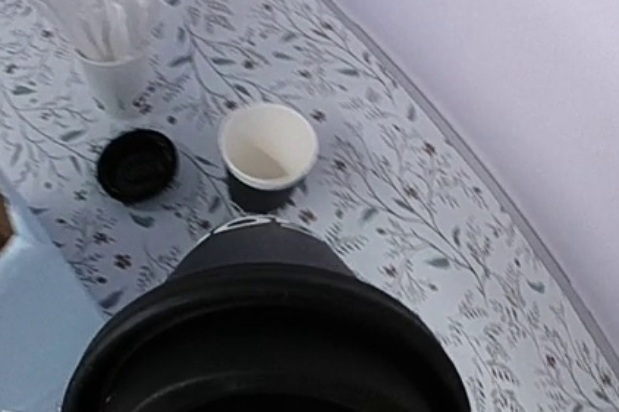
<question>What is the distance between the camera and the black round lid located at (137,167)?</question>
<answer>21.0 in</answer>
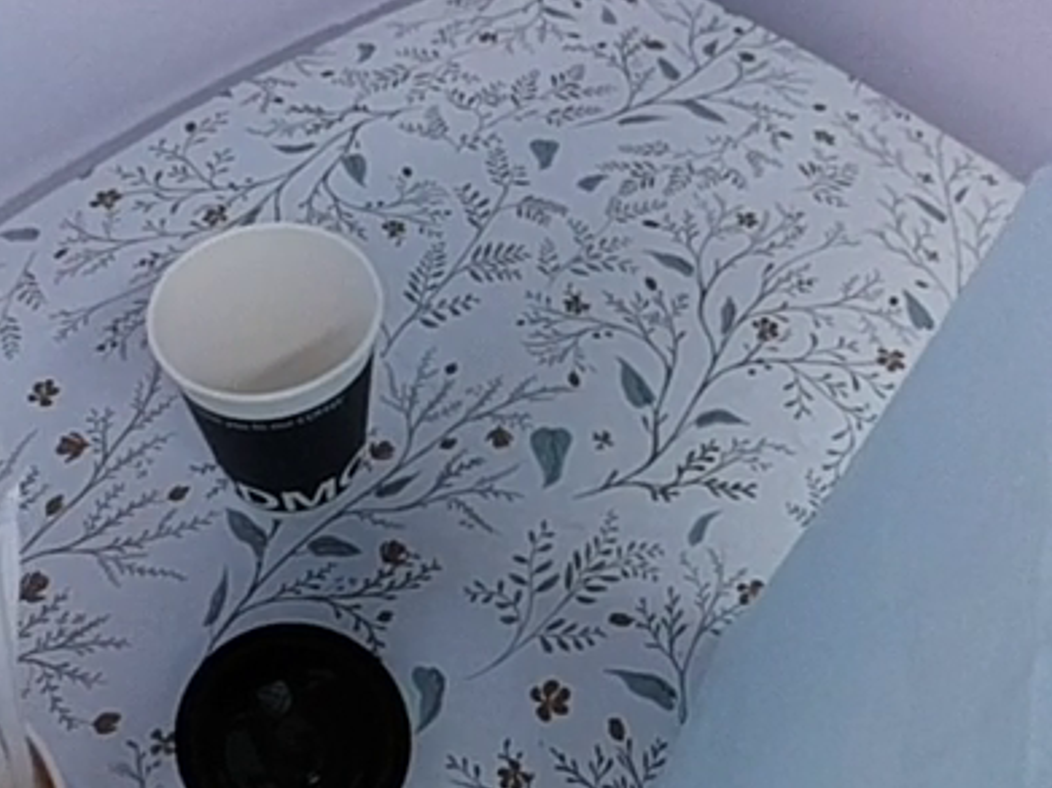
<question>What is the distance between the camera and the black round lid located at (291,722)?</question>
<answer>13.2 in</answer>
